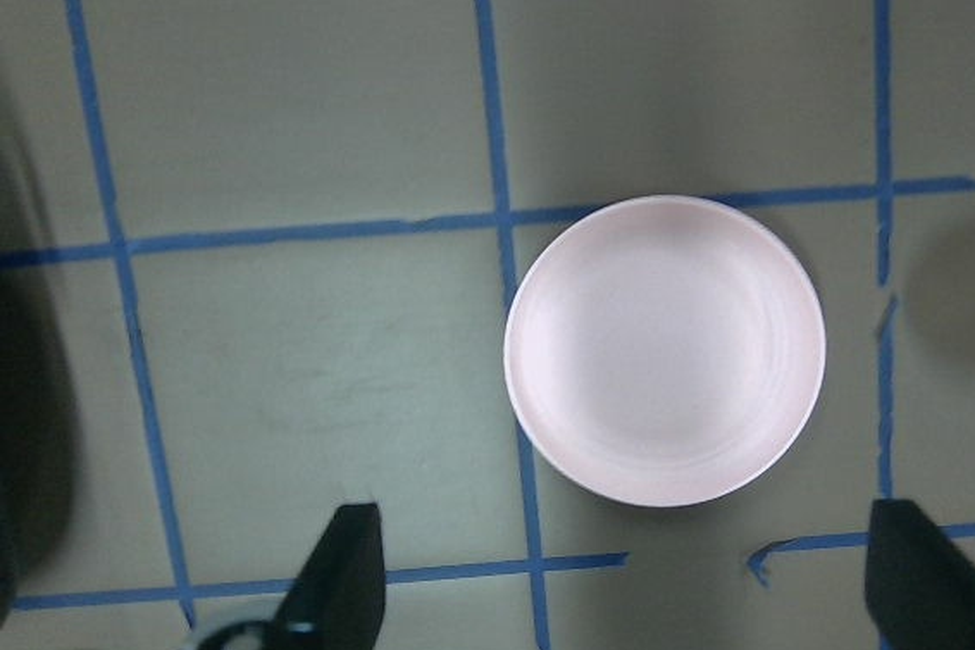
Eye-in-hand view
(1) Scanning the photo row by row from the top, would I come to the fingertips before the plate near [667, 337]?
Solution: no
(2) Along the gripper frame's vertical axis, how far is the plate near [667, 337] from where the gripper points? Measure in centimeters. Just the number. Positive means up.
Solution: -4.2
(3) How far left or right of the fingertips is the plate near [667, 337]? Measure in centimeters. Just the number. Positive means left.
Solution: -4.6
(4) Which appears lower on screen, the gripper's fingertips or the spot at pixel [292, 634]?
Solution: the spot at pixel [292, 634]
